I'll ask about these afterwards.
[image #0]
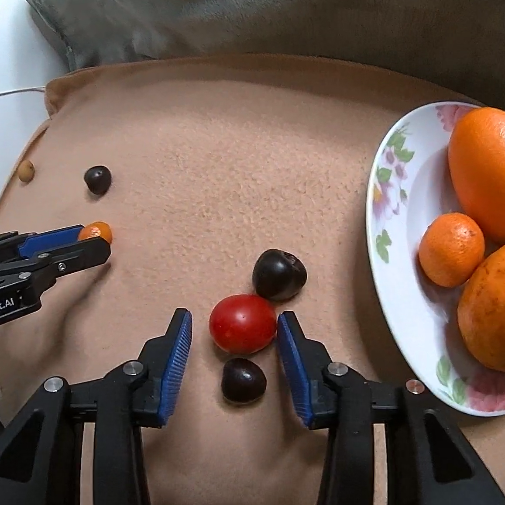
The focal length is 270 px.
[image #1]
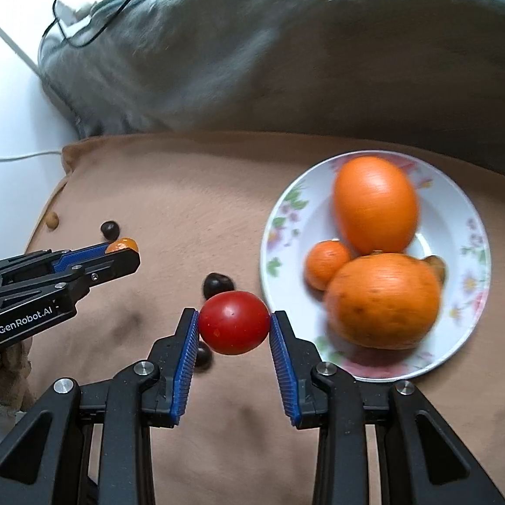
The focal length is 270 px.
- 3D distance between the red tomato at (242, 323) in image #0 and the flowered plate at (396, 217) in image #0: 3.5 in
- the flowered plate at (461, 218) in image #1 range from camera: 6.0 in
